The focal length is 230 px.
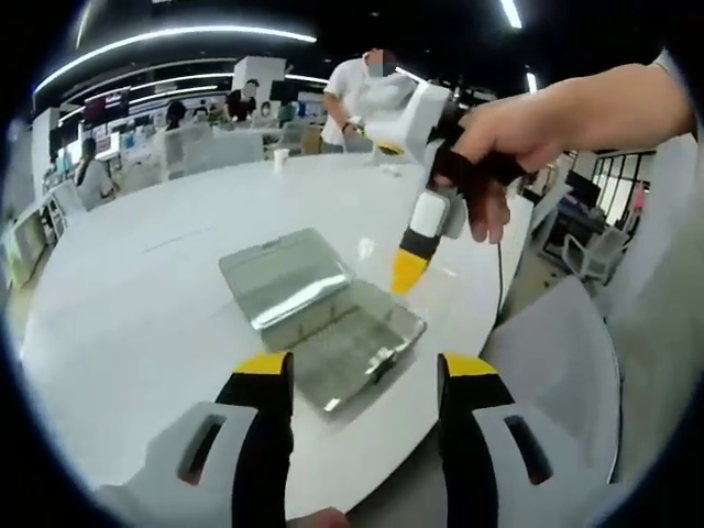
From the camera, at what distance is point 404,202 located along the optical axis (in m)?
0.766

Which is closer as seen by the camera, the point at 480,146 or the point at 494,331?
the point at 480,146

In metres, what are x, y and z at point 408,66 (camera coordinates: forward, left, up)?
(3.309, -0.888, 3.572)

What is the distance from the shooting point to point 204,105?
11.004 ft

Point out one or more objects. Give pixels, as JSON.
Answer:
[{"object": "round white table", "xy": [142, 286]}]

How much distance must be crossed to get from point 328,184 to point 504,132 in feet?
2.471

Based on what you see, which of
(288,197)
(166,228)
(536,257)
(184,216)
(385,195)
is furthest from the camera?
(536,257)

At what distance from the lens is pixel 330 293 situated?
308 millimetres

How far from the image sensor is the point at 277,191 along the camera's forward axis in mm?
708

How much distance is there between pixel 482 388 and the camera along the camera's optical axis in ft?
0.235

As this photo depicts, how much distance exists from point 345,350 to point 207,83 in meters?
5.811

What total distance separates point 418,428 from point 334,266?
24.8cm

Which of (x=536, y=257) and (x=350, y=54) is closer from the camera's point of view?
(x=536, y=257)

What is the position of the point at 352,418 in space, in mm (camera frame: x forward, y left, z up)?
(201, 10, -173)

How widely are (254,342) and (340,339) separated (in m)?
0.113

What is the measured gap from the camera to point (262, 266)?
29.7 centimetres

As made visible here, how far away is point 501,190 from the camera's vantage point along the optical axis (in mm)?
194

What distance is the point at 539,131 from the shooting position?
0.122 metres
